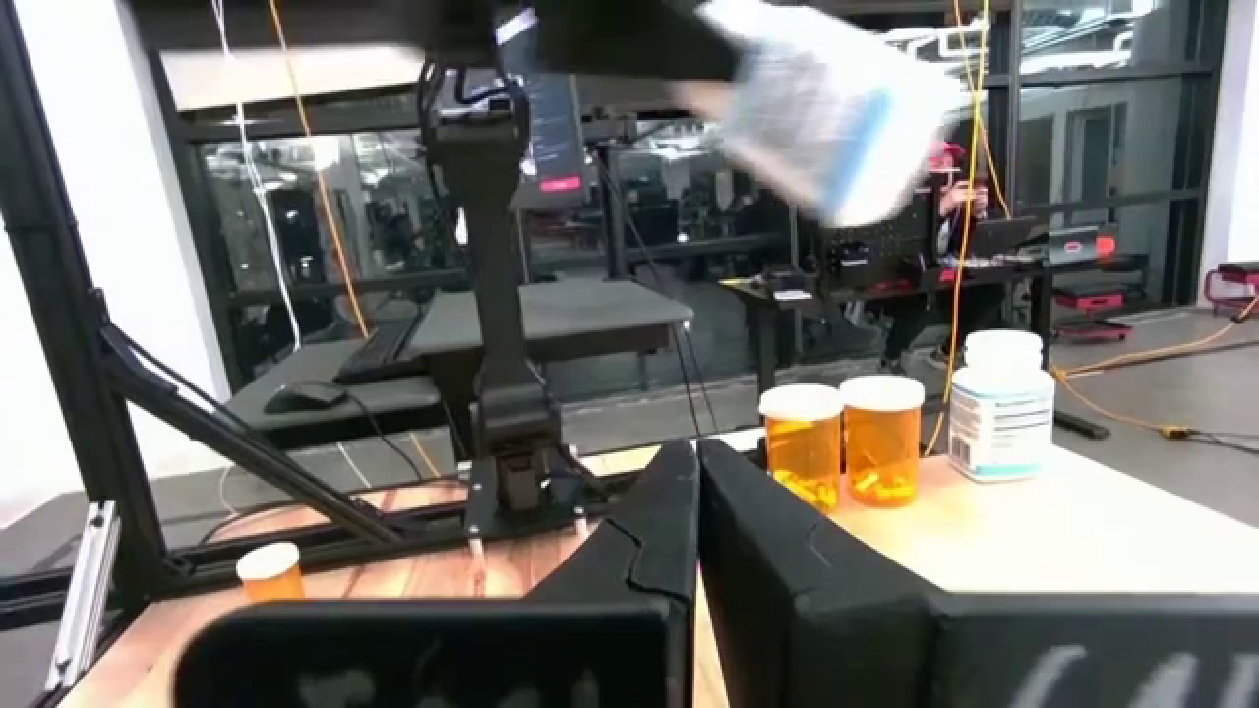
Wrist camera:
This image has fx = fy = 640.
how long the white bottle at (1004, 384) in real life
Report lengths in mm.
about 86 millimetres

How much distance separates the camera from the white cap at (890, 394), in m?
about 0.357 metres

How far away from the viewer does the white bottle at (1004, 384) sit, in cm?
about 35.5 centimetres

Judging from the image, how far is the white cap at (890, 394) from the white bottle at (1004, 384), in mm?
about 64 millimetres

